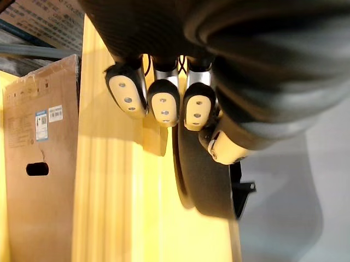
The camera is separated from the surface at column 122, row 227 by 78 mm.
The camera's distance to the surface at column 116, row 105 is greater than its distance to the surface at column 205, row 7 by 49 mm.
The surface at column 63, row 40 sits 583 mm from the camera.
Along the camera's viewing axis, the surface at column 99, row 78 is 96 mm out.
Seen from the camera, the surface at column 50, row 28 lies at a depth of 536 mm.
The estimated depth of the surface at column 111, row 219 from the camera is 80 mm.
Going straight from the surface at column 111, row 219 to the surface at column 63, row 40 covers 732 mm.
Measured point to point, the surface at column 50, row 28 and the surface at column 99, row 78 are 659 mm apart.
